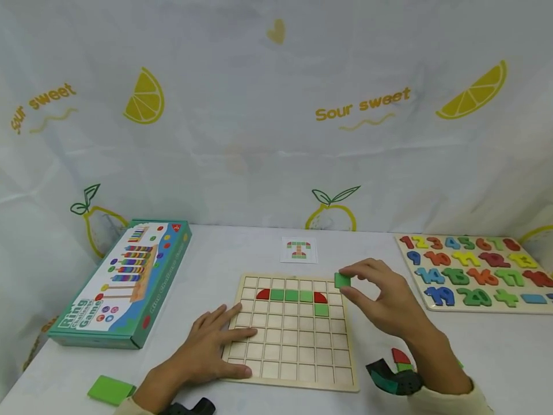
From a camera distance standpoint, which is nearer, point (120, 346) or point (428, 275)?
point (120, 346)

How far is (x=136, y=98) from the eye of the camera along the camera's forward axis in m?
0.491

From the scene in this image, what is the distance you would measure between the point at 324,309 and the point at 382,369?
0.184m

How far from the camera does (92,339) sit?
0.442 metres

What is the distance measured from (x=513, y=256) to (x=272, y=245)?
563 mm

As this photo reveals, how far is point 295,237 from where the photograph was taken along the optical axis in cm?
69.6

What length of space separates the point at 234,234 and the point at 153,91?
1.302 feet

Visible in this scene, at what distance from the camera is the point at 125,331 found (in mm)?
447

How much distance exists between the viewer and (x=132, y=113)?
51.5 centimetres

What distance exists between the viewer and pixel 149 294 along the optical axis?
50.3 centimetres

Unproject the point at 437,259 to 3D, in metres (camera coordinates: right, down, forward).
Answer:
(0.369, 0.134, 0.618)

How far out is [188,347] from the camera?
42.4 cm

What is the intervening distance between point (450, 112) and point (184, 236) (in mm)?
638

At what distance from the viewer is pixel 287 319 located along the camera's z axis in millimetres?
511

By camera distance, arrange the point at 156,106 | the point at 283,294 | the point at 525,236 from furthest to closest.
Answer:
the point at 525,236 > the point at 283,294 > the point at 156,106

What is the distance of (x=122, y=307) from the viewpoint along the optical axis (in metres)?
0.481

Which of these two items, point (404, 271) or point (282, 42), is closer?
point (282, 42)

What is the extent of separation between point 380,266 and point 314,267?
230mm

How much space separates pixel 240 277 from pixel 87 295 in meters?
0.287

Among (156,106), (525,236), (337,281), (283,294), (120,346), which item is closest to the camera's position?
(337,281)

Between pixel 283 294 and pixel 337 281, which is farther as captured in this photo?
pixel 283 294

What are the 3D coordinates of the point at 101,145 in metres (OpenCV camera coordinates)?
(-0.361, -0.143, 0.557)

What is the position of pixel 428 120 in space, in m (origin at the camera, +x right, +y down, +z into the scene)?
(0.296, -0.186, 0.524)
